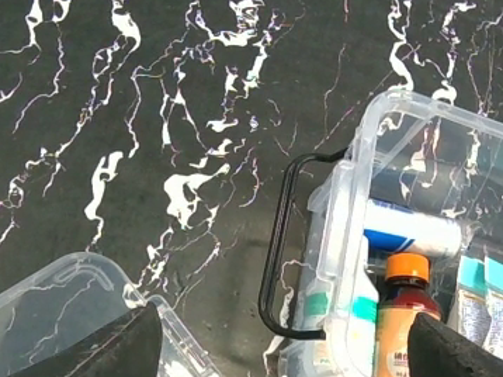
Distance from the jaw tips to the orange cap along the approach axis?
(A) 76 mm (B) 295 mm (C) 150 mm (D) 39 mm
C

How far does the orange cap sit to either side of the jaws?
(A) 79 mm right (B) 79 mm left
A

